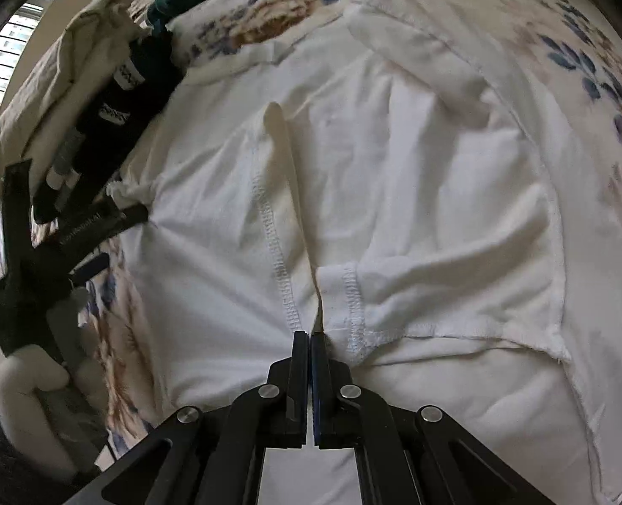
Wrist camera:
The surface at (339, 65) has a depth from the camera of 5.5 in.
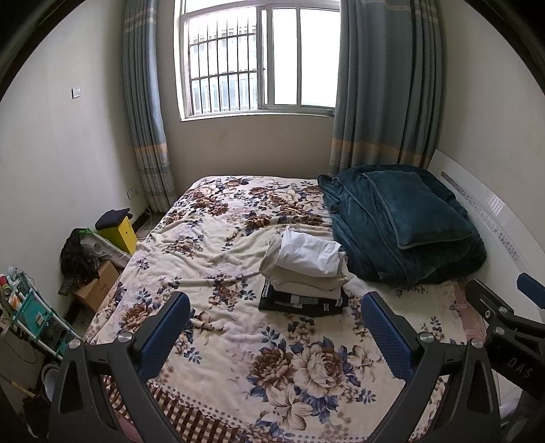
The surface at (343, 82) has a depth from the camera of 43.5 in.
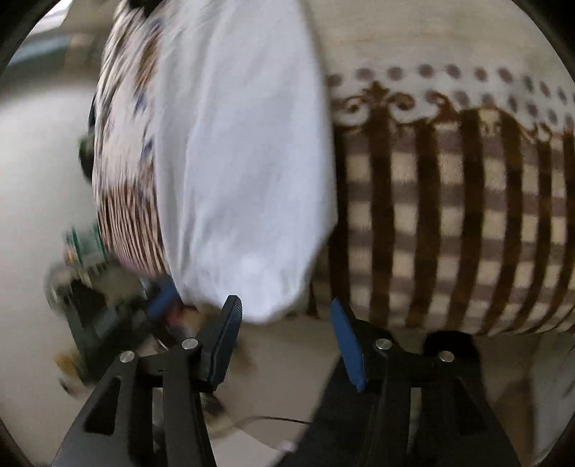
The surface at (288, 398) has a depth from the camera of 45.8 in.
